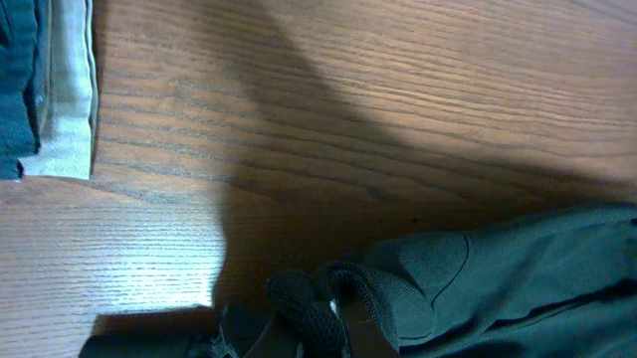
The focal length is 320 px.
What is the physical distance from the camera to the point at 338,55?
0.814ft

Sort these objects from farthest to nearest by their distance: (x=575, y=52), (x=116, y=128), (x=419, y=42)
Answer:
(x=575, y=52) > (x=419, y=42) > (x=116, y=128)

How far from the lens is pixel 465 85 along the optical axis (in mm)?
290

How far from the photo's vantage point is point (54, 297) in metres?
0.206

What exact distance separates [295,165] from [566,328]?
34.4 cm

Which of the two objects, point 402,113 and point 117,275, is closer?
point 117,275

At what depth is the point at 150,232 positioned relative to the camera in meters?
0.220

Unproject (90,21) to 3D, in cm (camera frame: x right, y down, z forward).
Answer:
(-12.9, -8.9, 17.9)

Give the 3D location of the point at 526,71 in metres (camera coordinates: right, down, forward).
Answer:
(0.199, -0.106, 0.311)

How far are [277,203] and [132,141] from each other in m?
0.106

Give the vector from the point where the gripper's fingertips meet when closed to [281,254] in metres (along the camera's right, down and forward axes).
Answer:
(-0.030, 0.024, 0.157)

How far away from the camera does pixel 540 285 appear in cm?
32.8

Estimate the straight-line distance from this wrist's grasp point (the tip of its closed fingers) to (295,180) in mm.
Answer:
158

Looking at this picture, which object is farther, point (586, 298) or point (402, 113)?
point (586, 298)

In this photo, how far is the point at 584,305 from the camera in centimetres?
34.6

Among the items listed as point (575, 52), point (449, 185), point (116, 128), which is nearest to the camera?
point (116, 128)

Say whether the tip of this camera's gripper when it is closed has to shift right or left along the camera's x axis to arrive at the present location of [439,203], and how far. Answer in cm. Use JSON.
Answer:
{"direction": "right", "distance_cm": 11.0}

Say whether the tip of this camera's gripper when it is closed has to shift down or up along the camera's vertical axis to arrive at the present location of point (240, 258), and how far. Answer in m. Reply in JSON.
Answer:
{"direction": "down", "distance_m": 0.025}

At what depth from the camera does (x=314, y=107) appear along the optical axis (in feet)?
0.809

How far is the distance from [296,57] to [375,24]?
0.236 feet

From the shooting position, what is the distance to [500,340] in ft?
1.064

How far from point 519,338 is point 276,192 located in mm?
296

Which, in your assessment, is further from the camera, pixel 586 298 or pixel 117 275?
pixel 586 298

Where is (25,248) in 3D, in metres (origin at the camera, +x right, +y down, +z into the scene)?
(-0.182, 0.042, 0.198)

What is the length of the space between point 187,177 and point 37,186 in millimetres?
86

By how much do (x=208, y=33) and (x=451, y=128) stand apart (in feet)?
0.700

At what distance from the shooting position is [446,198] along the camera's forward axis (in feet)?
0.976
